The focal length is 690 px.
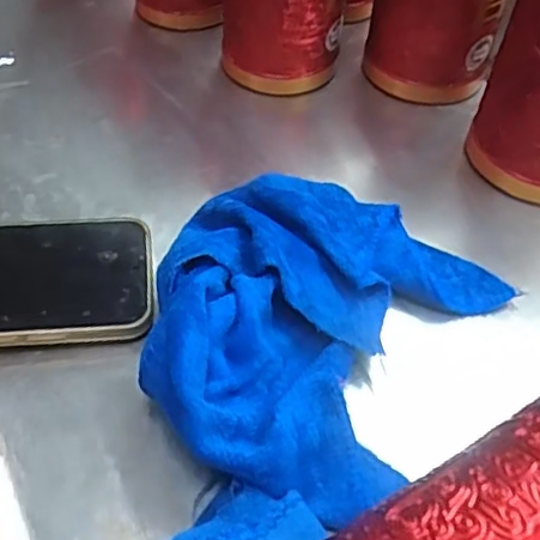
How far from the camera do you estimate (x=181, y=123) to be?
0.467 meters

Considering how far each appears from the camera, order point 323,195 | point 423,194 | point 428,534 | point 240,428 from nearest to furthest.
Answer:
point 428,534 < point 240,428 < point 323,195 < point 423,194

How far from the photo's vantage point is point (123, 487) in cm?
30.8

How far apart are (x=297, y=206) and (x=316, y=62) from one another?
0.531 feet

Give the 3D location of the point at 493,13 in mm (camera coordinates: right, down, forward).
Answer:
(145, -167, 449)

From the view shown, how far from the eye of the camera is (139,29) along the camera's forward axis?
1.780 ft

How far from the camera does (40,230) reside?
1.243ft

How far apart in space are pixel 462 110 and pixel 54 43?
0.311 meters

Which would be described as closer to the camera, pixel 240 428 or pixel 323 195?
pixel 240 428

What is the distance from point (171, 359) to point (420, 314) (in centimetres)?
14.4

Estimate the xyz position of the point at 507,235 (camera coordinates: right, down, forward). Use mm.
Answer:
(140, -22, 430)

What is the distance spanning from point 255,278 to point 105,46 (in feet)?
0.922

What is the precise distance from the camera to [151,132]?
1.510 feet

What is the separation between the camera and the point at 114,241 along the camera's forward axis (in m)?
0.374

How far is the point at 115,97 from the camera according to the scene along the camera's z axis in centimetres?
48.1

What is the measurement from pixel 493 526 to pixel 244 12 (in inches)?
16.09

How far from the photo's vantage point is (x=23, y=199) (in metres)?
0.408

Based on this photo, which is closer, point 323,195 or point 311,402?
point 311,402

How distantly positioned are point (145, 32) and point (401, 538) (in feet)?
1.524

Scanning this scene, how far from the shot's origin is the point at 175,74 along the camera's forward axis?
505 millimetres

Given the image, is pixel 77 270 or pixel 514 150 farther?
pixel 514 150

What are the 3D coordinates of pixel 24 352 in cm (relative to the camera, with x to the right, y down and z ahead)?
(-12.2, 4.1, 34.2)

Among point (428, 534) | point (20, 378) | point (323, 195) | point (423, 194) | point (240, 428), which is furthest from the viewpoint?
point (423, 194)
